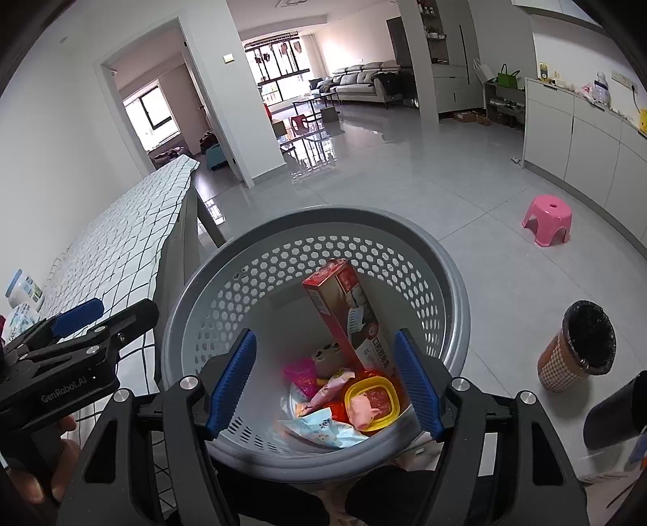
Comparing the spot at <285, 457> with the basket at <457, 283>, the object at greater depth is the basket at <457, 283>.
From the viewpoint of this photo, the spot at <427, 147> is 203.9 cm away.
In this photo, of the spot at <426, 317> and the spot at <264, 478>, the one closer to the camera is the spot at <264, 478>.
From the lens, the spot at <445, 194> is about 145.9 cm away.
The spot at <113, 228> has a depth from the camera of 48.6 cm.
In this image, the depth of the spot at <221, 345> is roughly 26.7 cm.
